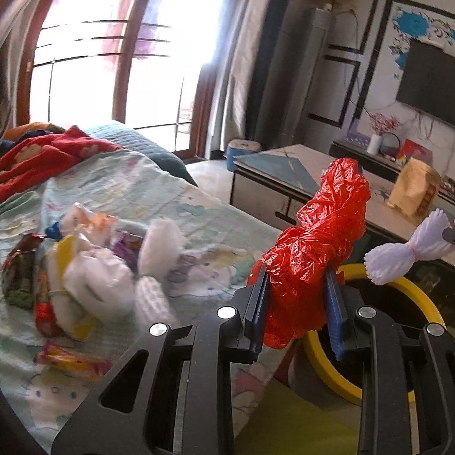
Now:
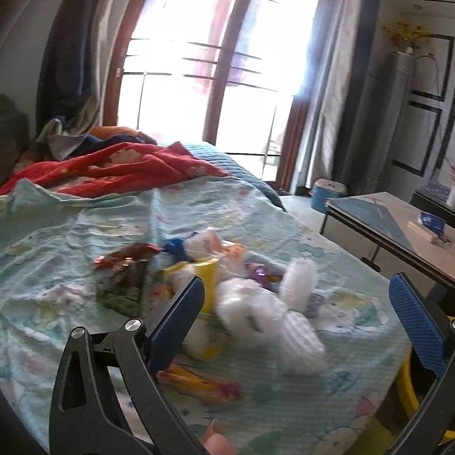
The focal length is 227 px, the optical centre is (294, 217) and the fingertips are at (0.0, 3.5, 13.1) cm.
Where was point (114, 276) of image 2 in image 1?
[9, 272]
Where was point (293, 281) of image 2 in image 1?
[148, 244]
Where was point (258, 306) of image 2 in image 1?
[88, 273]
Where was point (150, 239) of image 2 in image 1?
[40, 229]
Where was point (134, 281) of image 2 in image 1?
[24, 272]
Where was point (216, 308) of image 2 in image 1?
[64, 282]
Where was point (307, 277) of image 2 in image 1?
[162, 238]
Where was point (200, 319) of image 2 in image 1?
[61, 296]
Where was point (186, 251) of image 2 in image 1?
[61, 232]
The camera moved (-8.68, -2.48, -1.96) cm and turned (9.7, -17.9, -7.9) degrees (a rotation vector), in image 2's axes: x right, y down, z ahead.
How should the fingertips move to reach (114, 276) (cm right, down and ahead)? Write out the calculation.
Same point in image 1: (9, 272)
Lens distortion: too large to triangulate
Depth ≈ 18.4 cm
Right of the camera ≈ -19.6 cm
Down from the camera ≈ 6.5 cm
From the fingertips = (right, down, depth) - fingertips = (-19.6, 6.5, 18.4) - (0.0, 3.5, 13.1) = (-19.6, 3.0, 5.3) cm
Is that point where the fingertips would close? no
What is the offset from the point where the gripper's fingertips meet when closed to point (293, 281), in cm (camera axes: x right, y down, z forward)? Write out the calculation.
Same point in image 1: (148, 244)
Lens distortion: too large to triangulate
Depth ≈ 24.8 cm
Right of the camera ≈ -0.1 cm
Down from the camera ≈ 7.2 cm
From the fingertips = (right, down, depth) - fingertips = (-0.1, 7.2, 24.8) - (0.0, 3.5, 13.1) = (-0.1, 3.7, 11.7) cm
Is that point where the fingertips would close? no
